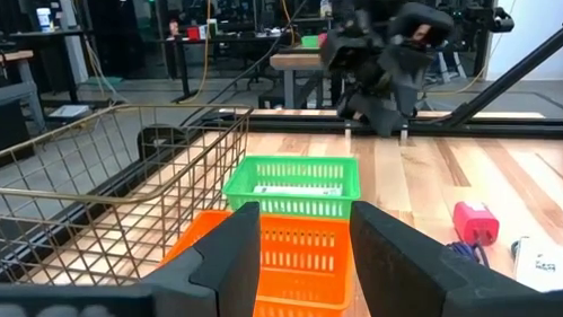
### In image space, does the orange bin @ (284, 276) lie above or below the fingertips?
In the image, the orange bin @ (284, 276) is below the fingertips.

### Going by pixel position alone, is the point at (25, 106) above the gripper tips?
Yes.

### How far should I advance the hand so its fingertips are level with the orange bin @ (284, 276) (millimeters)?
Something like 196mm.

